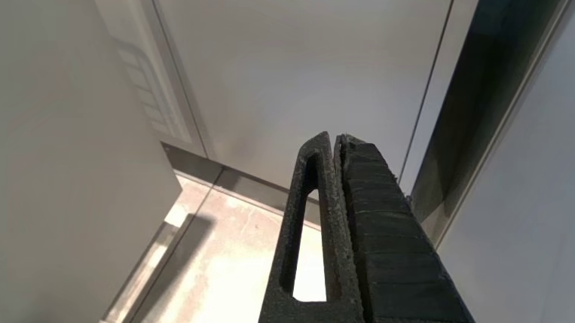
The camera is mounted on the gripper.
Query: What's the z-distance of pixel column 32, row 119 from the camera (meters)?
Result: 0.452 meters from the camera.
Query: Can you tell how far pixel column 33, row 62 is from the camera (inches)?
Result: Estimated at 16.9 inches.
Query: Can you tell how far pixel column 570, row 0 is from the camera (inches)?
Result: About 10.7 inches from the camera.
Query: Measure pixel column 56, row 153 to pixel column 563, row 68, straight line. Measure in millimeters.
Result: 459 millimeters or so.
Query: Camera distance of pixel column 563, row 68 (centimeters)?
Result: Maybe 30.1 centimeters.
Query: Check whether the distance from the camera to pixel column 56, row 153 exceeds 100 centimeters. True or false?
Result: false
